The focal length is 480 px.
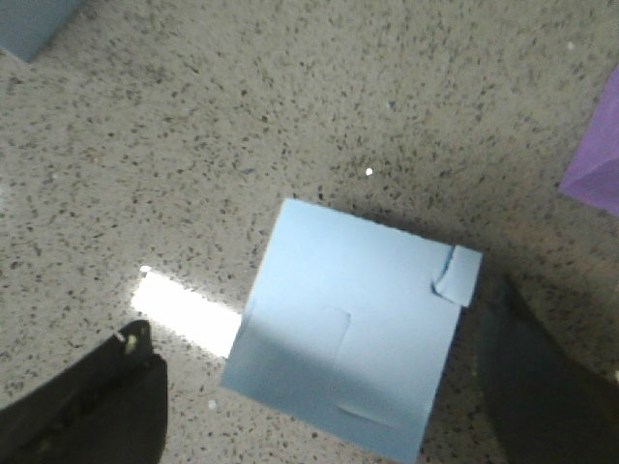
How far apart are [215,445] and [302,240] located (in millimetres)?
107

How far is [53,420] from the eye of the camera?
7.4cm

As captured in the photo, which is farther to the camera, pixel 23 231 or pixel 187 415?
pixel 23 231

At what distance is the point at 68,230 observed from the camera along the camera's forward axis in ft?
0.723

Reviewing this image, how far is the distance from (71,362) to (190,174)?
9.6 centimetres

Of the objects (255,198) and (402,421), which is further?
(255,198)

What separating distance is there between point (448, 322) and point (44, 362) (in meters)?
0.175

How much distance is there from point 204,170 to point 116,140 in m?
0.046

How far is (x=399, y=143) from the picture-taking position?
206 millimetres

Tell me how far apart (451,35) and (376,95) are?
0.136 feet

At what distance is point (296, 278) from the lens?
14.3 centimetres

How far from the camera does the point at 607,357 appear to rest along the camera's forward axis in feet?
0.595

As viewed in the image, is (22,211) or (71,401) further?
(22,211)

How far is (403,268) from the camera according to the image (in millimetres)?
139

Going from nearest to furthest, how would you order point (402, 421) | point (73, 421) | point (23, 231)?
point (73, 421) → point (402, 421) → point (23, 231)

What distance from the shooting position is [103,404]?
0.290 ft

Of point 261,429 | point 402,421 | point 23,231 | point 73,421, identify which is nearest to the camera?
point 73,421

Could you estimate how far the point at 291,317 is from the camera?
0.465 feet

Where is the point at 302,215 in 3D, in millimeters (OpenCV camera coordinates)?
(-1, -2, 147)

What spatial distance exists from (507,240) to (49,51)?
232mm

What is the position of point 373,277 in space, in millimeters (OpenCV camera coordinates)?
(20, 17, 140)

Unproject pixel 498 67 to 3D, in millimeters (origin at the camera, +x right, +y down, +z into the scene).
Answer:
(82, -66, 205)

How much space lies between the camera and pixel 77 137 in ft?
0.749
